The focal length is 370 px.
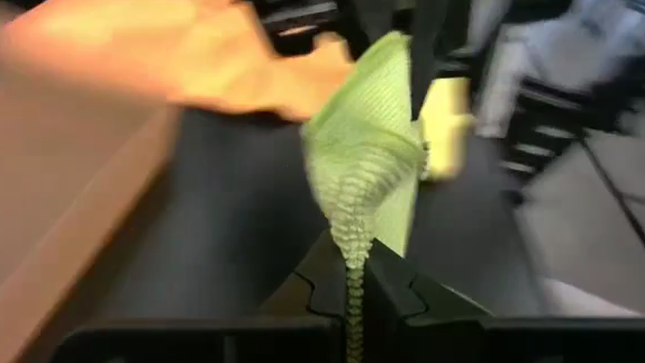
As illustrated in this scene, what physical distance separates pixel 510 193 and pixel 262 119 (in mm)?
287

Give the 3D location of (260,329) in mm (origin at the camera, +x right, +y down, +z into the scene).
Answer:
(-6, 14, 35)

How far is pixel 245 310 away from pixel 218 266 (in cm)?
3.8

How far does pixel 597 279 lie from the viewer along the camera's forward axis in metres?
1.603

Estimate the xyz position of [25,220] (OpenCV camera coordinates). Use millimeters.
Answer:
(-202, 27, 240)

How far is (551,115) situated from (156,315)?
614mm

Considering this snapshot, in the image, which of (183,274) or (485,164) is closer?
(183,274)

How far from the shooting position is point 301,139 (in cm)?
37.0

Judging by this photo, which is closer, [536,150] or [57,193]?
[57,193]

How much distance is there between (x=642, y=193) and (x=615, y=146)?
0.429 meters

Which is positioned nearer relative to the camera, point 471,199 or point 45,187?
point 45,187

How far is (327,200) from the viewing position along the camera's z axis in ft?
0.343

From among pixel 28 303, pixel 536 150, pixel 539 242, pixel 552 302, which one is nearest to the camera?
pixel 28 303

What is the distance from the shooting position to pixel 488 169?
43.1cm

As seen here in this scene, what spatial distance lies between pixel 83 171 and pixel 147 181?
48 millimetres

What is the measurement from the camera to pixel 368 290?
0.259ft

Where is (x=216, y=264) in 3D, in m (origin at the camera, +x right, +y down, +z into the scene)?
(-0.077, 0.060, 0.261)

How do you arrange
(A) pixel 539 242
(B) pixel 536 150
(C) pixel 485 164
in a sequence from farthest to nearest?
(A) pixel 539 242 > (B) pixel 536 150 > (C) pixel 485 164

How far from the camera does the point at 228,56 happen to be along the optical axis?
382 millimetres

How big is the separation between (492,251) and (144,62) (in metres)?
0.387

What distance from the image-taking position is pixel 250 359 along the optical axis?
0.119 ft

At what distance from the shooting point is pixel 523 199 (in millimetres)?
415

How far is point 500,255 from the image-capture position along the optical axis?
34.9 cm
